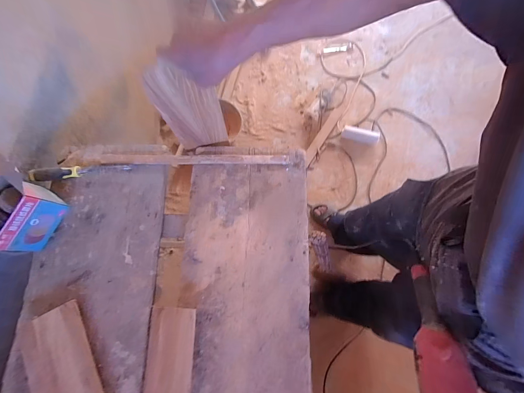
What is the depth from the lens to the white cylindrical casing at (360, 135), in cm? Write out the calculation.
Edge pixels: (341, 131), (379, 140)
Real size across the line of sight ≈ 21.0 cm
Apparent size = √((379 − 341)² + (140 − 131)²) = 39 px
Focal length ≈ 260 px
Distance from the camera = focal length × real size ÷ apparent size = 260 × 21.0 ÷ 39 = 140.0 cm
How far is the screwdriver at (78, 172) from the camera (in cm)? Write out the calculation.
Edge pixels: (27, 176), (132, 169)
Real size across the line of sight ≈ 26.7 cm
Apparent size = √((132 − 27)² + (176 − 169)²) = 105 px
Distance from the camera = focal length × real size ÷ apparent size = 260 × 26.7 ÷ 105 = 66.1 cm
